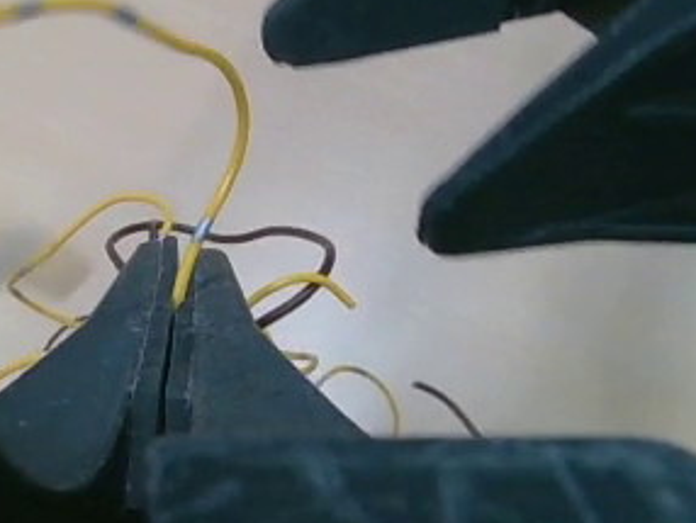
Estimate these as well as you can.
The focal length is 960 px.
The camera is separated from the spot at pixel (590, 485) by 1.4 in.
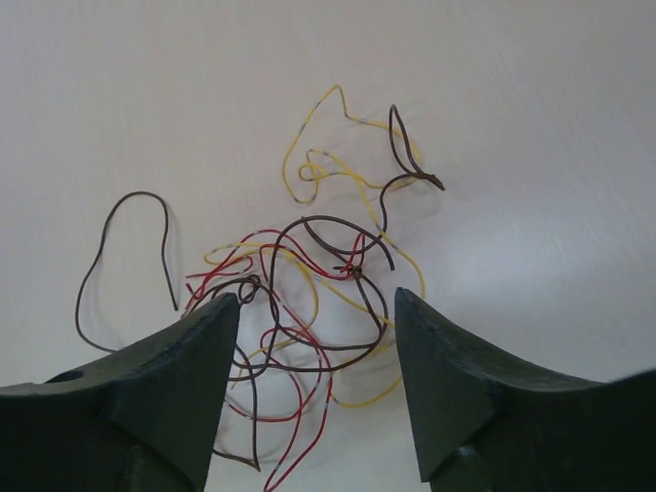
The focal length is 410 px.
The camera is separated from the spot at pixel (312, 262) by 9.1 in.
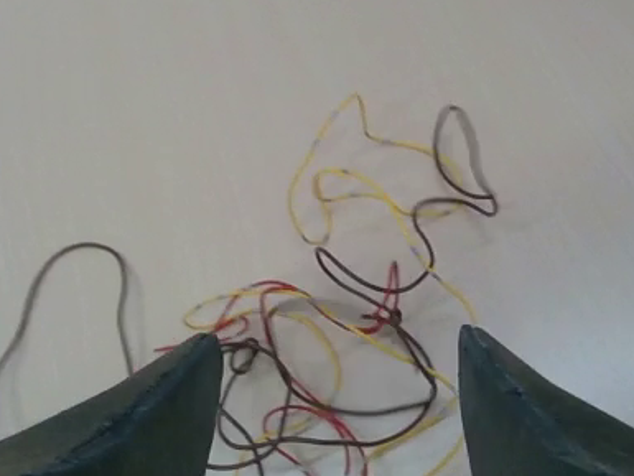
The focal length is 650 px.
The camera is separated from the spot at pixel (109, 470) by 3.3 in.
